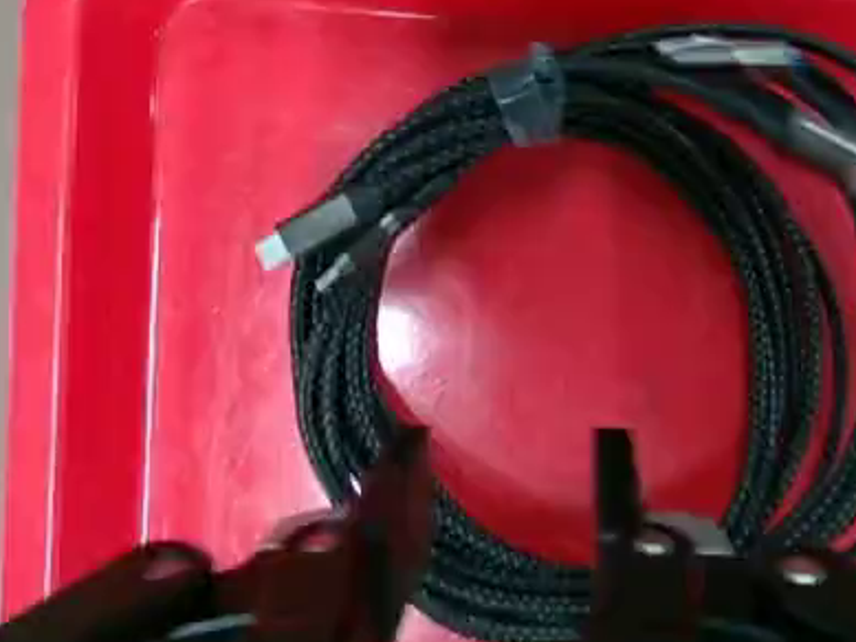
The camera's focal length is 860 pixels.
- For a straight-on approach to the red tray near (93,205), what lateral and vertical repositioning does the gripper need first, in inches?
- Left 5 inches, then up 2 inches.
- How far in front of the tool tip does the red tray near (93,205) sit along the tool axis, ignoring sideways offset, in inches?
- Roughly 3 inches.
